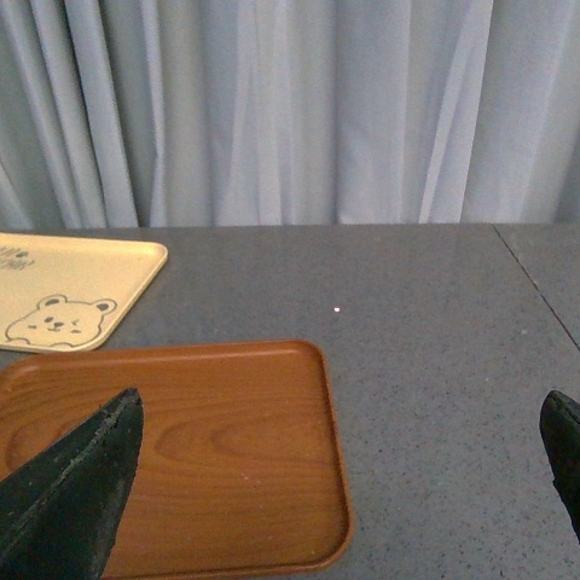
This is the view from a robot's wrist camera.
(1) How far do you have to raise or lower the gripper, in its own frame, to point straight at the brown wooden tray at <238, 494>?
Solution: Shift 8.9 inches down.
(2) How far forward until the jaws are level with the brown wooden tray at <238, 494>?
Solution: Still 5.9 inches.
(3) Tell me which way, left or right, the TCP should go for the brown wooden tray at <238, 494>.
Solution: Left, judging by the image.
